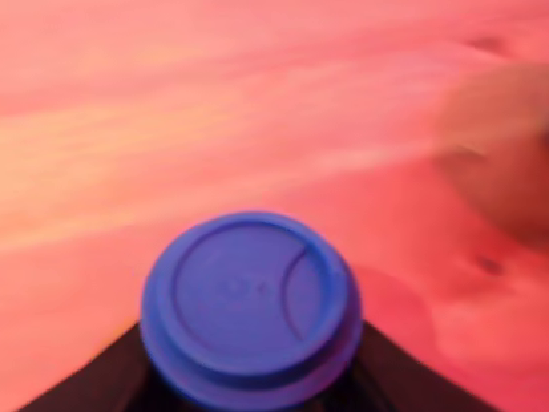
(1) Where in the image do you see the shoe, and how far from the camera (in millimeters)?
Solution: I don't see any shoe in this image.
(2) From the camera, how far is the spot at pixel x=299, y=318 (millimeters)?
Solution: 91mm
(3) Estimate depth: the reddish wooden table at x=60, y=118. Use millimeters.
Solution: 169mm
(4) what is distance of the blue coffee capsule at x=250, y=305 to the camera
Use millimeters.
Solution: 91mm
